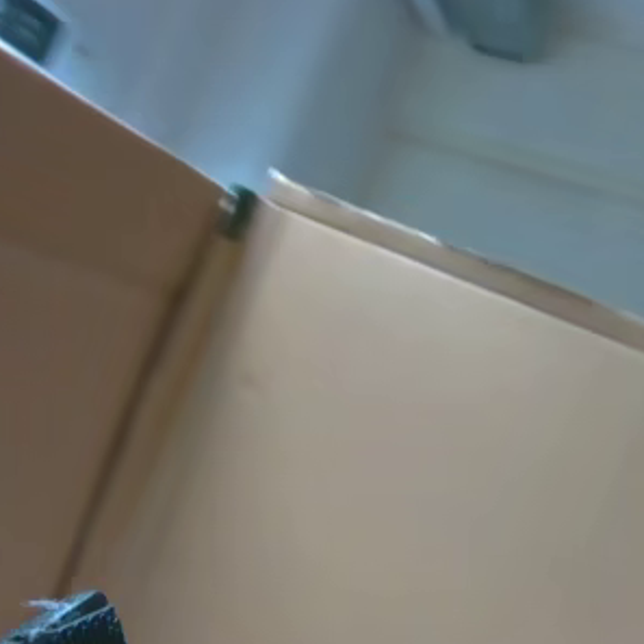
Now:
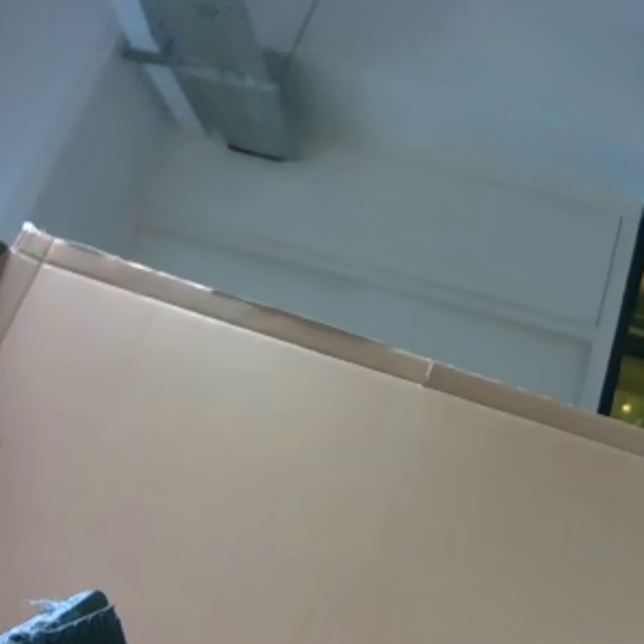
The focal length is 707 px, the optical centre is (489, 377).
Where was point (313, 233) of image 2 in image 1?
[553, 138]
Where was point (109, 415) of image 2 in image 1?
[343, 365]
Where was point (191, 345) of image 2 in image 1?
[419, 299]
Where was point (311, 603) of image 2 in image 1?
[520, 572]
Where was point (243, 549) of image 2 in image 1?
[459, 509]
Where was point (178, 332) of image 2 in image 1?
[407, 285]
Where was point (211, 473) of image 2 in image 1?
[432, 431]
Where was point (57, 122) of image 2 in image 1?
[318, 35]
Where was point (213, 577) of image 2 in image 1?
[430, 532]
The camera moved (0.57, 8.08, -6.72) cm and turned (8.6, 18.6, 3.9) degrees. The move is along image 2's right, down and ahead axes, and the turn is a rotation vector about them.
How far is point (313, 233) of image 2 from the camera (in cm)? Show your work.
In image 1: (553, 138)
Lens distortion: small
Corrected for the turn = (553, 138) rotated by (-8.6, -18.6, -3.9) degrees = (309, 251)
Shift in y = 251 - 233 = 18 px
Pixels from centre = 251 - 377 = -126 px
Depth = (focal length * move down - pixels from centre * move ahead) / shift = (707 * 8.08 - (-126) * (-6.72)) / 18 = (5712.56 - 846.72) / 18 = 4865.84 / 18 = 270.3 cm
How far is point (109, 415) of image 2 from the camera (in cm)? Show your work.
In image 1: (343, 365)
Lens distortion: small
Corrected for the turn = (343, 365) rotated by (-8.6, -18.6, -3.9) degrees = (76, 498)
Shift in y = 498 - 415 = 83 px
Pixels from centre = 498 - 377 = 121 px
Depth = (focal length * move down - pixels from centre * move ahead) / shift = (707 * 8.08 - 121 * (-6.72)) / 83 = (5712.56 - (-813.12)) / 83 = 6525.68 / 83 = 78.6 cm
